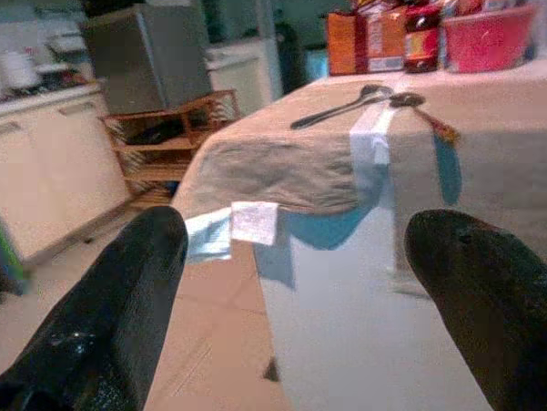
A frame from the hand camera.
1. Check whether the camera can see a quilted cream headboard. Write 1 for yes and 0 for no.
0
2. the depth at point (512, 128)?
around 28.5 cm
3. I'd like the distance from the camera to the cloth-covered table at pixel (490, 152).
around 29.7 cm
